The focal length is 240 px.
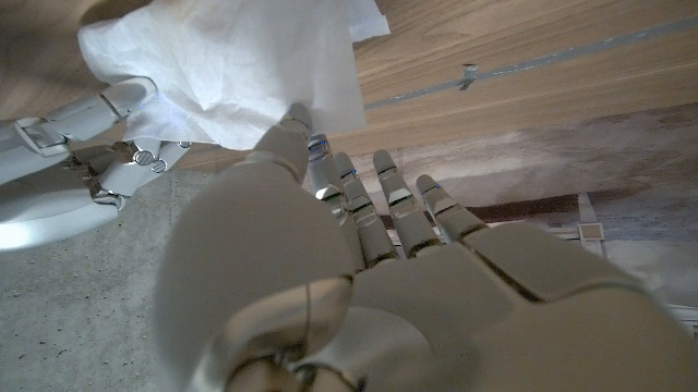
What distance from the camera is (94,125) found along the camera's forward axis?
0.163m

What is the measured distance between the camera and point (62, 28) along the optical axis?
0.586 ft

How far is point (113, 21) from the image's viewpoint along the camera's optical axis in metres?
0.159

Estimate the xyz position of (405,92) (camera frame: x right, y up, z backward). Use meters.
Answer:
(0.075, 0.124, -0.295)

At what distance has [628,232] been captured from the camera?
1.208 ft

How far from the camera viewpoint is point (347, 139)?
49.4cm

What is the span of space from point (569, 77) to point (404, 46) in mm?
216

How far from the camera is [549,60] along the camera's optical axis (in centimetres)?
24.0

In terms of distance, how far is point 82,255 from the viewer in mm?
567

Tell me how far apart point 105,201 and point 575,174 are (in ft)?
2.058

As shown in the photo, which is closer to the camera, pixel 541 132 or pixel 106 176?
pixel 106 176

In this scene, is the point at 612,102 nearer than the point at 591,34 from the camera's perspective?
No

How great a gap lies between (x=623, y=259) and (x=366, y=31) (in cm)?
48.7

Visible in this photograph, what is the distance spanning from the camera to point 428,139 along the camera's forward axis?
1.673ft

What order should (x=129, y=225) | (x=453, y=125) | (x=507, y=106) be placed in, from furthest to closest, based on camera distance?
(x=129, y=225)
(x=453, y=125)
(x=507, y=106)

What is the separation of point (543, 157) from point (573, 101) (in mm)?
118

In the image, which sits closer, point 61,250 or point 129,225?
point 61,250

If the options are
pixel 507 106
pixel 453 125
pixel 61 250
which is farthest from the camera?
pixel 61 250

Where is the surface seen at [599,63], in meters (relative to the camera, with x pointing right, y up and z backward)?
(0.262, 0.131, -0.249)

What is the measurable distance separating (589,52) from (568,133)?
0.256 m

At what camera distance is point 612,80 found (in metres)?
0.285

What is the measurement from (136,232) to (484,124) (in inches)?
34.10

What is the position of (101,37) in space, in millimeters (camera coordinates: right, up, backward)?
(-162, 102, -163)
